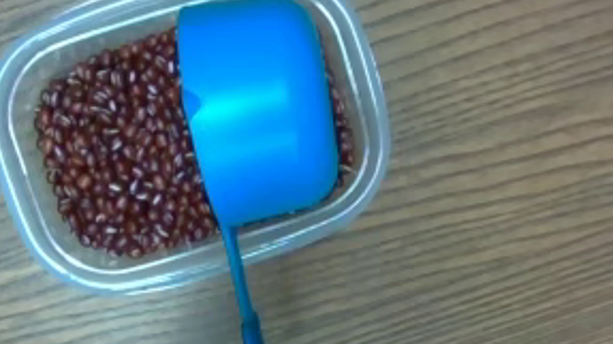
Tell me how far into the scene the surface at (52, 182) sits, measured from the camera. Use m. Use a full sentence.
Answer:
The range from the camera to the surface at (52, 182) is 0.301 m.
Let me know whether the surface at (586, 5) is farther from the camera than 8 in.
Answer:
Yes.
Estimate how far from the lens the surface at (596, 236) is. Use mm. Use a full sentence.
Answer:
The depth of the surface at (596, 236) is 382 mm.
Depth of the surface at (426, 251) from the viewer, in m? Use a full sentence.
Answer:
From where the picture was taken, the surface at (426, 251) is about 0.371 m away.
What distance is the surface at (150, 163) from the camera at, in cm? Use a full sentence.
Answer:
The depth of the surface at (150, 163) is 30.4 cm.
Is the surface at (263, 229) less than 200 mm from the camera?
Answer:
No.
